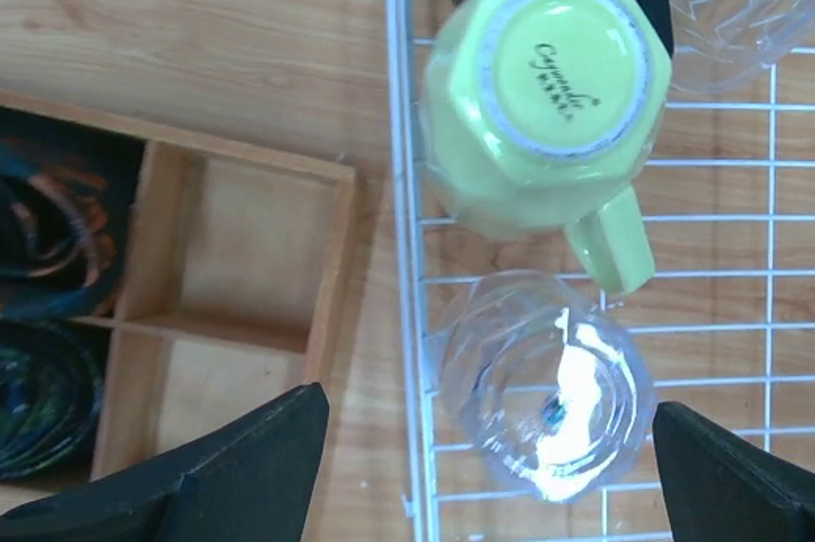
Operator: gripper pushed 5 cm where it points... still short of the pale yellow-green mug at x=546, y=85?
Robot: yes
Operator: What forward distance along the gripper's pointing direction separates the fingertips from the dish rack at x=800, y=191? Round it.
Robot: about 20 cm
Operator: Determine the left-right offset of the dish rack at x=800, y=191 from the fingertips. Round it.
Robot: right by 17 cm
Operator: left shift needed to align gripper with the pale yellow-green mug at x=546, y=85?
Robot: no
